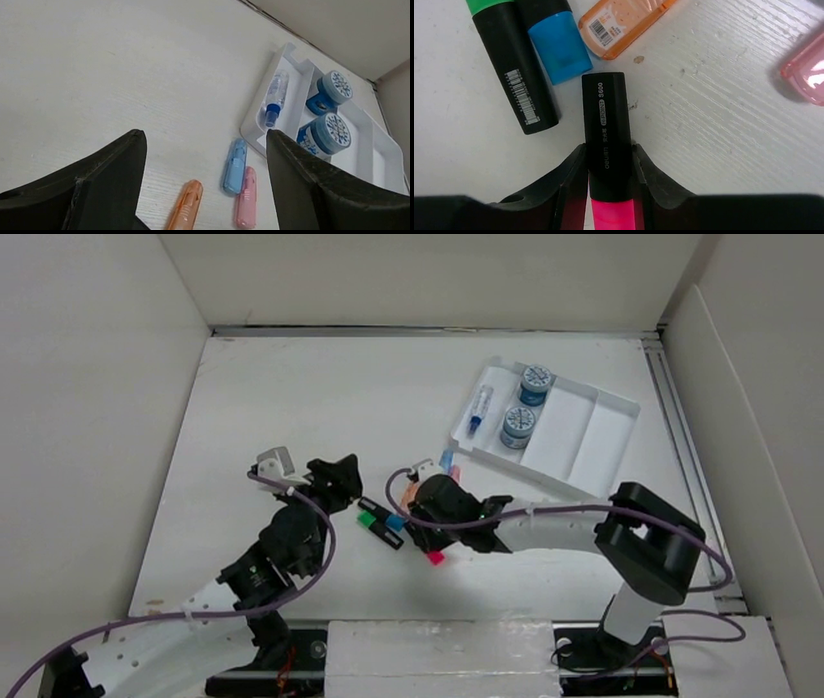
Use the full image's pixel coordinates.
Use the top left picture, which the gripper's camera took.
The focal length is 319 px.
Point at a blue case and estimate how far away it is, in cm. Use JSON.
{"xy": [235, 165], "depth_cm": 42.3}
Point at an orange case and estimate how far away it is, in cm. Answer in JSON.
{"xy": [183, 216], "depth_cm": 34.2}
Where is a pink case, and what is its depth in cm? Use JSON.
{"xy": [247, 198], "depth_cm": 40.9}
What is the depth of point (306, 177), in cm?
8.6
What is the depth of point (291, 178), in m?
0.096
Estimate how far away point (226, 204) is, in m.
0.400
